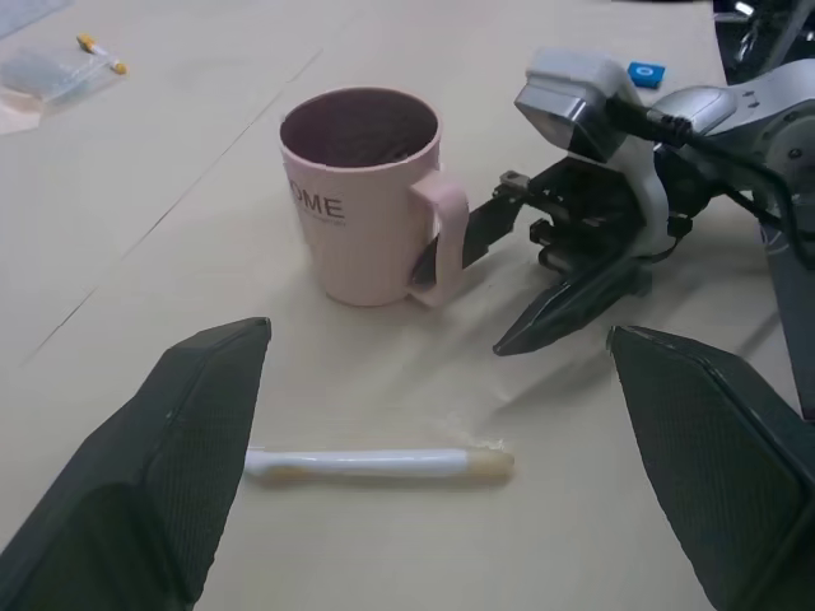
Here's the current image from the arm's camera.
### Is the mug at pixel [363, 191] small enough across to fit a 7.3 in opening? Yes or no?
yes

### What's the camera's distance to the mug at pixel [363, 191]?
About 9 in.

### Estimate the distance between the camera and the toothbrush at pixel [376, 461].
The depth is 9 in.

